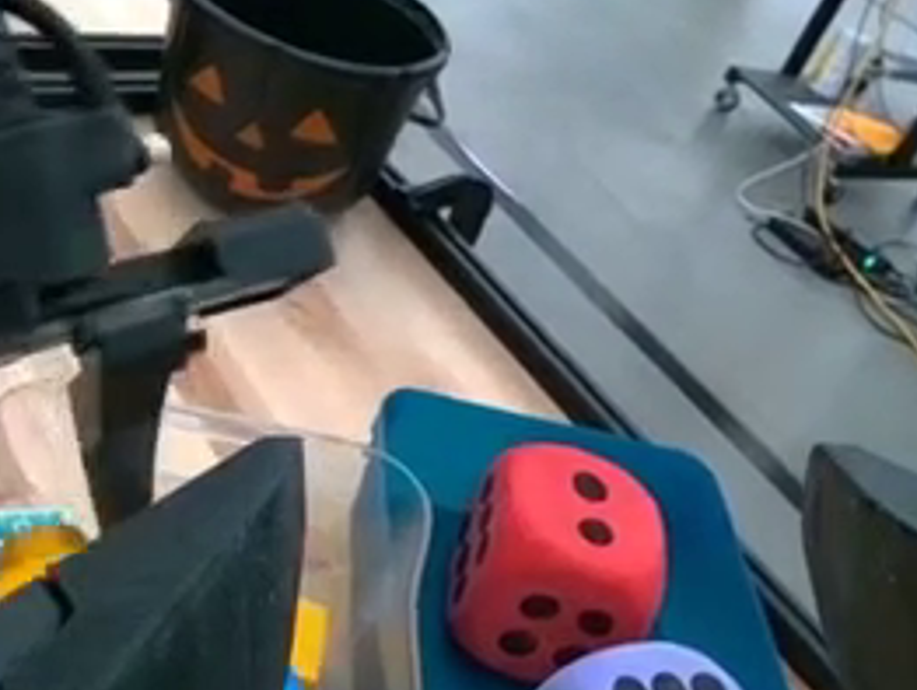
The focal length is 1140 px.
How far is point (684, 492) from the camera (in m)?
0.592
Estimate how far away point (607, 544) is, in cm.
50.6
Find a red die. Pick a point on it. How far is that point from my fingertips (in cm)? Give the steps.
Where the fingertips would meet: pixel (562, 489), depth ≈ 10.9 cm
Red die: pixel (565, 551), depth ≈ 48.9 cm
Ahead = object depth - fingertip depth = 48.9 - 10.9 = 38.0 cm
Right of the fingertips ≈ 3.8 cm
Down from the fingertips ≈ 9.2 cm
Total distance = √(ahead² + right² + down²) = √(38.0² + 3.8² + 9.2²) = 39.3 cm
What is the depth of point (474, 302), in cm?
76.0
